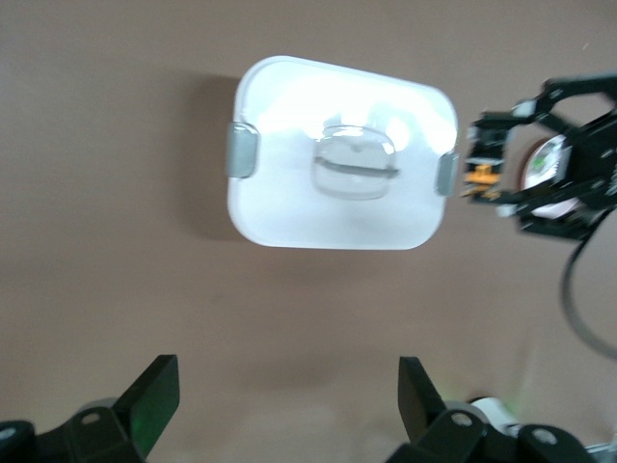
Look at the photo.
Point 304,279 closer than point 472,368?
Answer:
Yes
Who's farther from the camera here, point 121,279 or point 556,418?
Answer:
Point 556,418
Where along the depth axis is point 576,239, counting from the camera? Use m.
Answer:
0.342m
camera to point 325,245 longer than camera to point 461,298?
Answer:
No
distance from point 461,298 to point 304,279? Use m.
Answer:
0.385m
